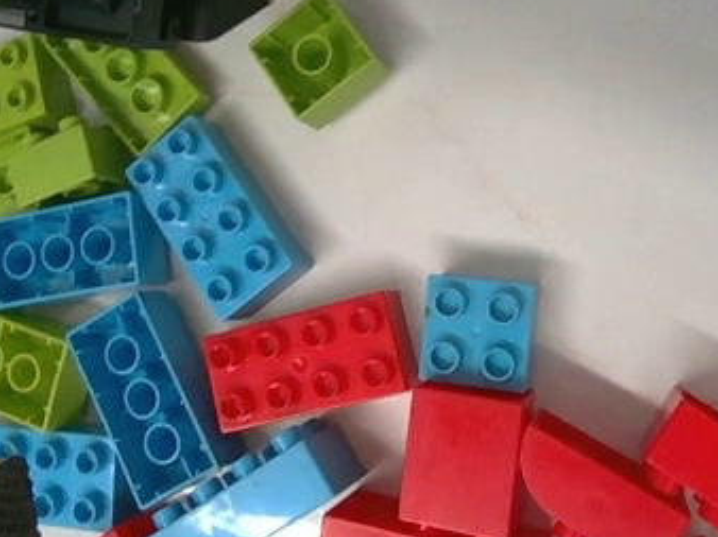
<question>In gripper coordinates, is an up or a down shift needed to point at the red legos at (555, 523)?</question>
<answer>down</answer>
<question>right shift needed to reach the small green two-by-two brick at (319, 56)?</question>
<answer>nope</answer>
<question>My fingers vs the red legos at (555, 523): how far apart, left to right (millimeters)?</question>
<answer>right 45 mm</answer>
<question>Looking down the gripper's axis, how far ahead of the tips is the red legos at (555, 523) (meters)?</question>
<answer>roughly 0.095 m</answer>
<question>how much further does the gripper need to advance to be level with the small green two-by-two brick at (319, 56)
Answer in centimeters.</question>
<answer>roughly 20.0 cm</answer>
